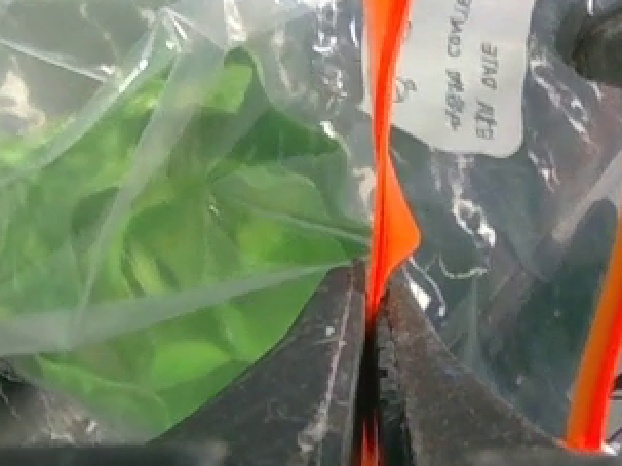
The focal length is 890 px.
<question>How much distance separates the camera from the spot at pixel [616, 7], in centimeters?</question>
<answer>The camera is 19 centimeters from the spot at pixel [616, 7].</answer>
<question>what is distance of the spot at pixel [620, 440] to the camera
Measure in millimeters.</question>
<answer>Roughly 623 millimeters.</answer>
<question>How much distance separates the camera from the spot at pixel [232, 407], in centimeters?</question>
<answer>Around 9 centimeters.</answer>
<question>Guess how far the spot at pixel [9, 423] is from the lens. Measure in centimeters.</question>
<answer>It's roughly 38 centimeters from the lens.</answer>
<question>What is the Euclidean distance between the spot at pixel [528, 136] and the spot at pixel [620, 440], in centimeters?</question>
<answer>Roughly 49 centimeters in a straight line.</answer>
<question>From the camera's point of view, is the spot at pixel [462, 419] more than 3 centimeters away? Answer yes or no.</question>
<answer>Yes.</answer>
